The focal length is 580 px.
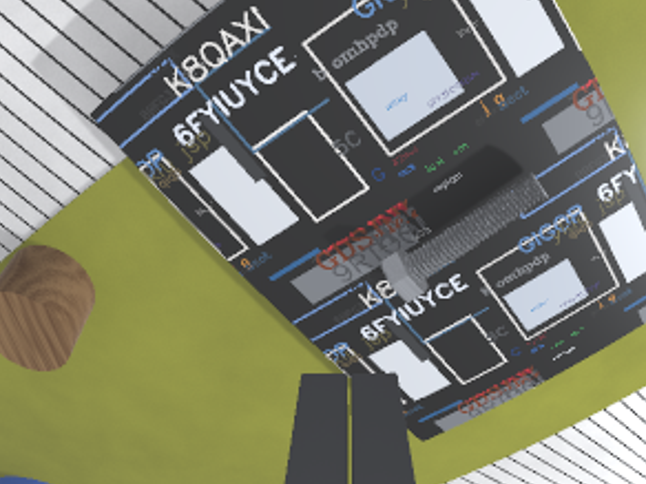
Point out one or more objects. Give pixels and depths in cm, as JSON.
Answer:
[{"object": "cylinder", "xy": [38, 308], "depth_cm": 18.8}, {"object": "bolt", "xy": [456, 239], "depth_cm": 17.2}, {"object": "book", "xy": [403, 144], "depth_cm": 16.7}]

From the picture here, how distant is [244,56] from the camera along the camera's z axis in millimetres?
153

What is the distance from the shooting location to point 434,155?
169mm

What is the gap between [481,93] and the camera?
0.16 metres

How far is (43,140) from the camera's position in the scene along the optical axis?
18.7 centimetres

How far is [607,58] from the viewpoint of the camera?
168mm

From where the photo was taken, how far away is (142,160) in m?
0.17

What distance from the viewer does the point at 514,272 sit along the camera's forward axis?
193 mm
